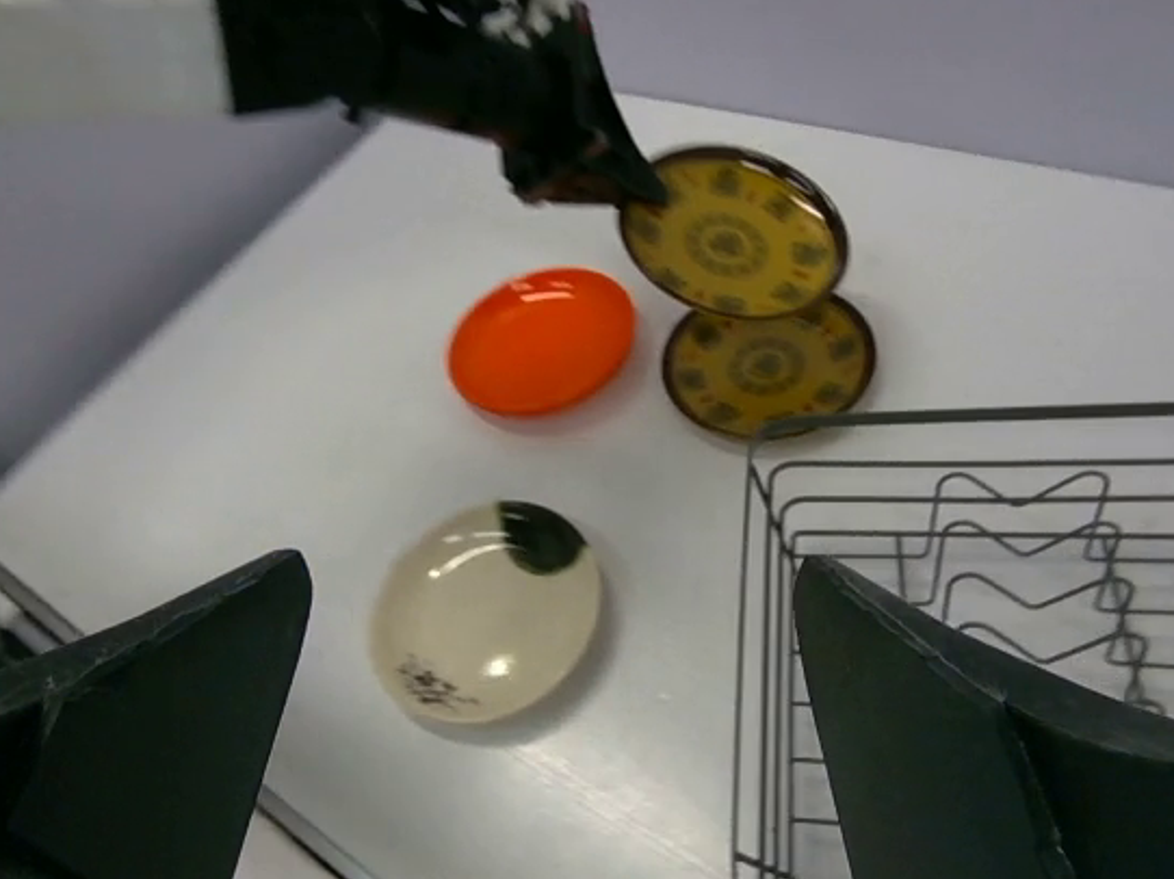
Question: I need the orange plate seen at (544, 340) at the dish rack seen at (1103, 568). Do I move it left or right in the picture?
Answer: right

Question: Which way must the dish rack seen at (1103, 568) move to reach the cream plate seen at (486, 613), left or right?
Answer: left

Question: Is the orange plate seen at (544, 340) too wide to grasp if the fingers open to 9 in?
Answer: nope

Question: In the image, does the orange plate seen at (544, 340) appear up or down from the cream plate seen at (486, 613)?
Answer: up

Question: From what you can see, is the cream plate seen at (486, 613) narrow enough to fit between fingers opened to 2.5 in?
Answer: nope

